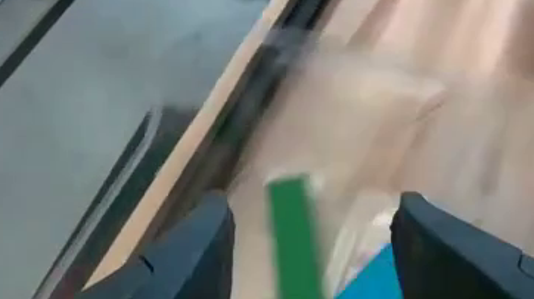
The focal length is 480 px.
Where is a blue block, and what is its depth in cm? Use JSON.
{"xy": [368, 287], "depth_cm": 23.2}
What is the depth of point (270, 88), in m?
0.329
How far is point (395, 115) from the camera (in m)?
0.305
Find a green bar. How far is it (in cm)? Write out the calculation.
Location: (293, 252)
Opposite edges: (272, 248), (316, 242)
Size in the image = sqrt((316 - 272)^2 + (248 - 242)^2) = 44 px
Physical size: about 2.3 cm
Distance = focal length * physical size / size in the image = 480 * 2.3 / 44 = 25.1 cm
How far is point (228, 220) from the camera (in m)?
0.090
